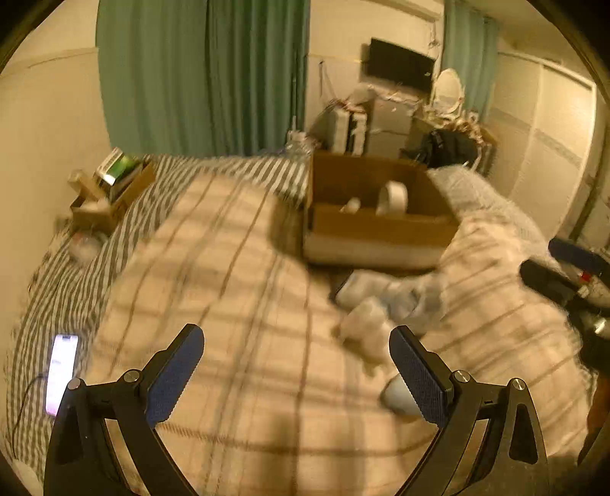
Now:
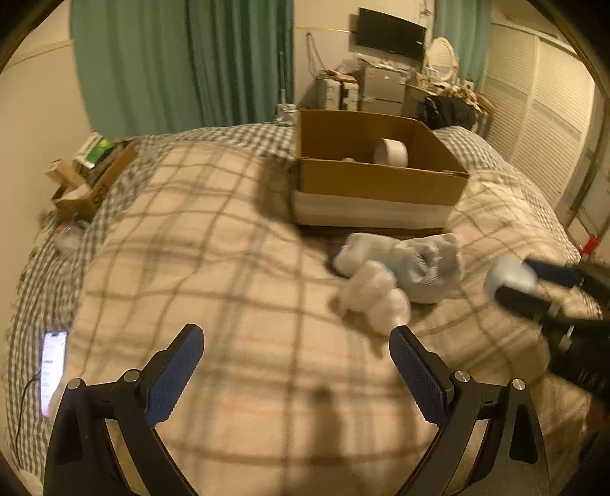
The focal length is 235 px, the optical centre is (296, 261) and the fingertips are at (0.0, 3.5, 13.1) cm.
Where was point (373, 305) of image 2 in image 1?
[368, 335]
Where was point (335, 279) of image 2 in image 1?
[337, 311]
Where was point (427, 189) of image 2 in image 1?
[422, 234]
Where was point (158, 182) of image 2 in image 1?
[183, 211]
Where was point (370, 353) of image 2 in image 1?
[363, 373]
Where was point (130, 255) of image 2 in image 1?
[159, 276]
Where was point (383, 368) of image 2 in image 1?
[373, 385]
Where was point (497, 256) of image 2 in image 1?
[482, 293]
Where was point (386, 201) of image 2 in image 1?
[385, 243]
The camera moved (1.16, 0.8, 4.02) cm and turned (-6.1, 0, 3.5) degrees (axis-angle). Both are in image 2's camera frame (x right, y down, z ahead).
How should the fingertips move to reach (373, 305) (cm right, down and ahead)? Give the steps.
In image 1: (368, 335)
Lens distortion: small
With the camera's turn undone = (368, 335) rotated by (6.1, 0, -3.5) degrees = (370, 304)
Parallax in x = 370 - 373 = -3 px, too small to triangulate
Estimated depth: about 17.4 cm
Right of the camera: about 6.1 cm
Down from the camera: about 3.5 cm
Offset = (right, down, depth) - fingertips = (6.1, 3.5, 17.4) - (0.0, 3.5, 13.1) = (6.1, 0.0, 4.3) cm
Between the fingers? no
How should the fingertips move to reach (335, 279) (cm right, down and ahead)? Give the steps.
In image 1: (337, 311)
Lens distortion: small
With the camera's turn undone = (337, 311) rotated by (6.1, 0, -3.5) degrees = (339, 283)
Parallax in x = 339 - 335 = 4 px, too small to triangulate
Estimated depth: about 22.6 cm
Right of the camera: about 3.9 cm
Down from the camera: about 1.7 cm
Offset = (right, down, depth) - fingertips = (3.9, 1.7, 22.6) - (0.0, 3.5, 13.1) = (3.9, -1.8, 9.5) cm
Between the fingers? no
